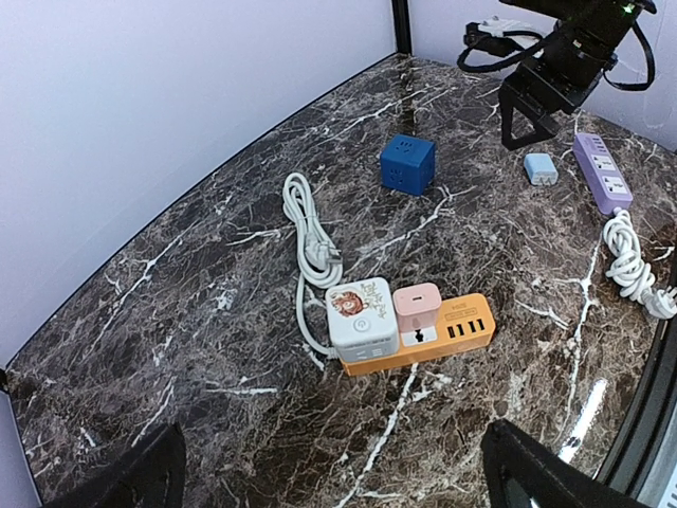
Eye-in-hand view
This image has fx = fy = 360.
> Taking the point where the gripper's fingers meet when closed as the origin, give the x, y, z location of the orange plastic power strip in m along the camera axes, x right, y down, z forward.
(0.133, 0.015, 0.244)
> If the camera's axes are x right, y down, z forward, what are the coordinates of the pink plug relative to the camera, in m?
(0.078, 0.041, 0.316)
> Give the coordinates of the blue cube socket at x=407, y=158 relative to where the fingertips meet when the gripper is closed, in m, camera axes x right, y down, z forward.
(0.100, -0.181, 0.364)
